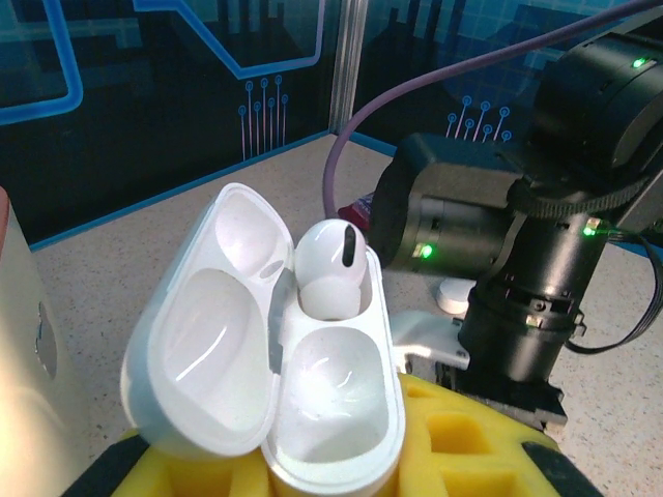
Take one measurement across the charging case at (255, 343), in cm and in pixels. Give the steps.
Real span ≈ 4.2 cm
Endpoints: (155, 293), (404, 419)
Span in the image = sqrt((404 - 155)^2 + (419 - 293)^2) = 279 px
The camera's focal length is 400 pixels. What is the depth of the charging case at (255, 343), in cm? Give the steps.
Distance from the camera = focal length * real span / span in the image = 400 * 4.2 / 279 = 6.0 cm
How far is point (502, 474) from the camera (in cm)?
5.7
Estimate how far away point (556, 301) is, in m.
0.217
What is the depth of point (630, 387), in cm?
41.8
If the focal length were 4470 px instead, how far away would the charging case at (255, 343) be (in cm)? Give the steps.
Distance from the camera = focal length * real span / span in the image = 4470 * 4.2 / 279 = 67.3 cm
